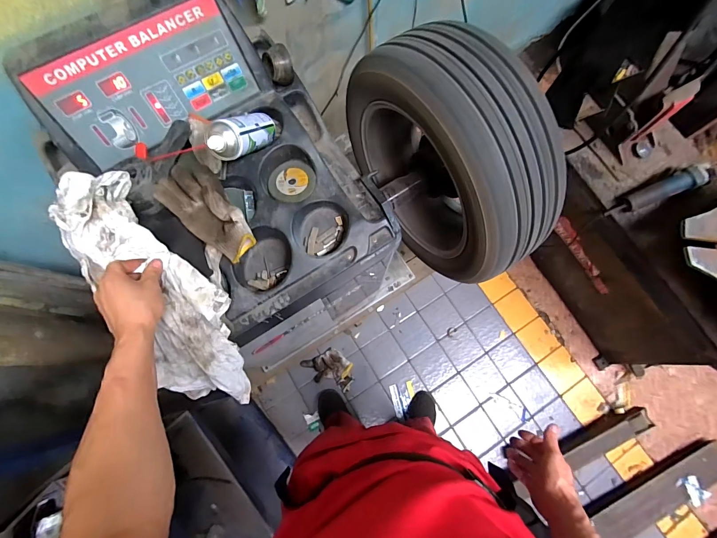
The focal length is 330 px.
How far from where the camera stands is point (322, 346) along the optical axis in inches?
56.57

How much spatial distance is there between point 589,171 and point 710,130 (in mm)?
1229

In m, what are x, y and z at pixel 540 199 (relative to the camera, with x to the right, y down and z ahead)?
(0.350, -0.133, 0.642)

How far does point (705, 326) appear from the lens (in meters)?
0.992

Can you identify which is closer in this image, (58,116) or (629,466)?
(58,116)

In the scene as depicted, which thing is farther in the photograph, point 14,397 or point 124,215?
point 14,397

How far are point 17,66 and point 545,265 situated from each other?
5.618ft

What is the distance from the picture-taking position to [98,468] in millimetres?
344

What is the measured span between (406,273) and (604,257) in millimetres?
716

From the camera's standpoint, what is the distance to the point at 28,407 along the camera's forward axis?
3.131ft

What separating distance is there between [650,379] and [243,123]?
73.39 inches

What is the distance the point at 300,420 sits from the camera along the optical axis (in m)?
1.418

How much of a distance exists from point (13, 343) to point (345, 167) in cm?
80.9

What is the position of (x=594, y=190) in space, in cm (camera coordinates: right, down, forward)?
(80.4, -26.7, 113.6)

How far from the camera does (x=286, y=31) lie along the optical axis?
3.234ft

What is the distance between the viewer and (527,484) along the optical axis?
2.069ft

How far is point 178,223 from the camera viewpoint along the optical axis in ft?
1.955

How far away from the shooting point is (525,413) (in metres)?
1.408

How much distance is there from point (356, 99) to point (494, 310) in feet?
3.599

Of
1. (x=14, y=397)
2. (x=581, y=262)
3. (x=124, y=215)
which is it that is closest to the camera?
(x=124, y=215)

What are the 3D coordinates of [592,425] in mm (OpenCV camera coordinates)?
(967, 647, 1380)

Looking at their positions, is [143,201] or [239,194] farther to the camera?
[239,194]

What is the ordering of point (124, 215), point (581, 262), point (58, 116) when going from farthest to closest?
point (581, 262)
point (58, 116)
point (124, 215)
